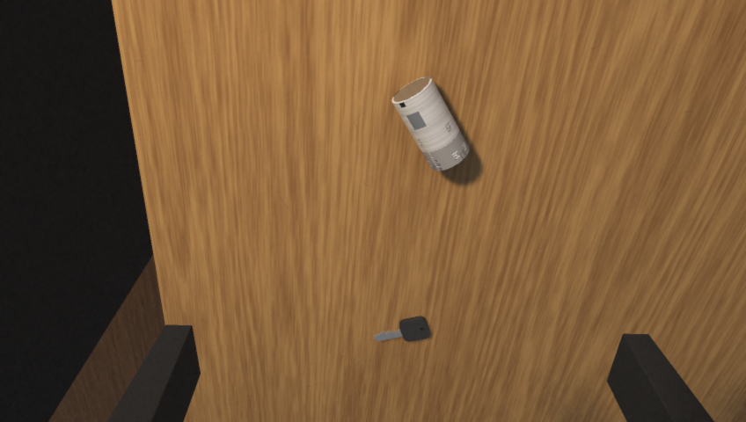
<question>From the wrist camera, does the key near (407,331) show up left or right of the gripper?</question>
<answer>right</answer>
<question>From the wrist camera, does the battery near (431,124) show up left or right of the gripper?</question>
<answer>right</answer>
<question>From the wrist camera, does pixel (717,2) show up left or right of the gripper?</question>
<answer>right</answer>
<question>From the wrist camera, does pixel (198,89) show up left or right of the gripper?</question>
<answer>left</answer>
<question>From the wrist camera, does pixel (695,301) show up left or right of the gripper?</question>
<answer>right</answer>
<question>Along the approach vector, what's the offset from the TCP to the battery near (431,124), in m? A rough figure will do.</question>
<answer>roughly 0.21 m</answer>
